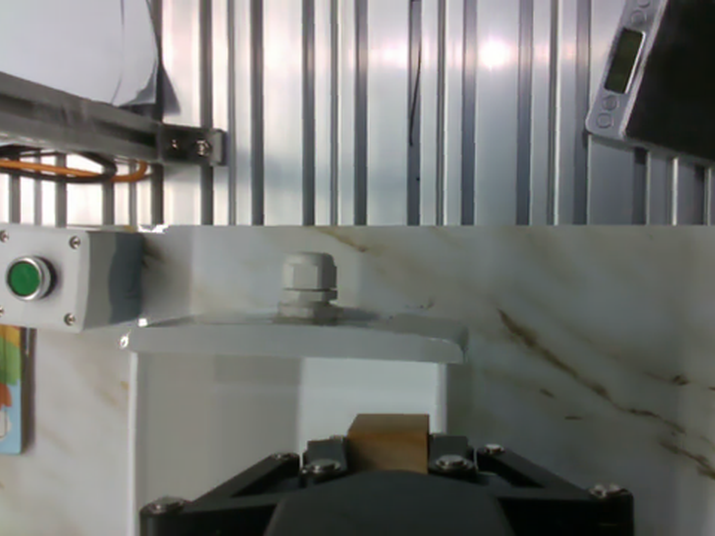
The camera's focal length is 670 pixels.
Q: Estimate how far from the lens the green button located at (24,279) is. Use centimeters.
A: About 46.2 cm.
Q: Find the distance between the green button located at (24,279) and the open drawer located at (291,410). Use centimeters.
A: About 20.4 cm.
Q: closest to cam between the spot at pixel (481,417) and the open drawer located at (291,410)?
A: The open drawer located at (291,410).
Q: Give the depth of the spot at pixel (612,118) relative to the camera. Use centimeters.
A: About 45.3 cm.
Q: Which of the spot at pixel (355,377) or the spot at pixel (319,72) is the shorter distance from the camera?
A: The spot at pixel (355,377).
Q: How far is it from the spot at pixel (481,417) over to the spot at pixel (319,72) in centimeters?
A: About 28.3 cm.
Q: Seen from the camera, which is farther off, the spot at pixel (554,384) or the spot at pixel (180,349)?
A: The spot at pixel (554,384).
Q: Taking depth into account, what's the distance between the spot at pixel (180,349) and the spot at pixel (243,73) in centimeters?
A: About 26.5 cm.
